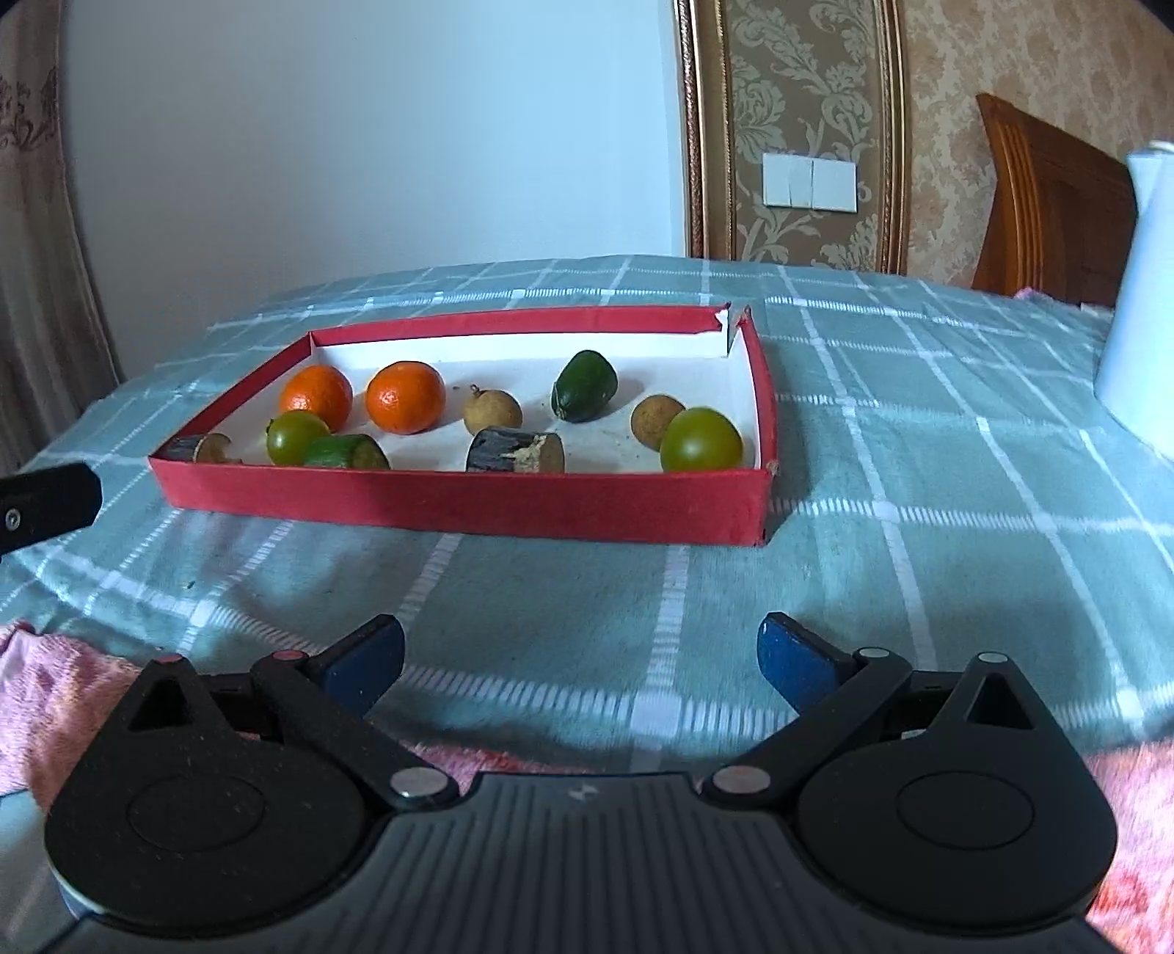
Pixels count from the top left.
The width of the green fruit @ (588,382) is 2.8 centimetres.
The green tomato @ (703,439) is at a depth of 20.6 centimetres.
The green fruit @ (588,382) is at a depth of 27.2 centimetres.
